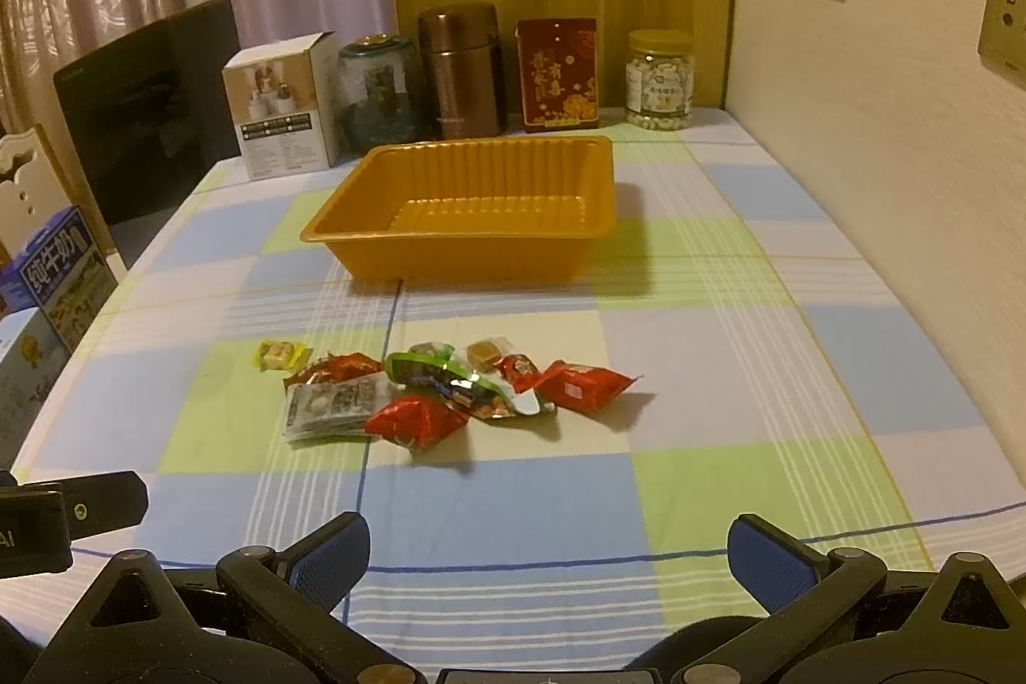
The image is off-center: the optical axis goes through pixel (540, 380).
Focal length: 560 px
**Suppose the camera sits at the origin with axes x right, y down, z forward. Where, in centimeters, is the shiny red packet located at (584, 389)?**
(2.2, 0.3, 35.4)

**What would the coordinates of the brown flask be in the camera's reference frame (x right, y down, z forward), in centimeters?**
(-12.3, -45.6, 62.0)

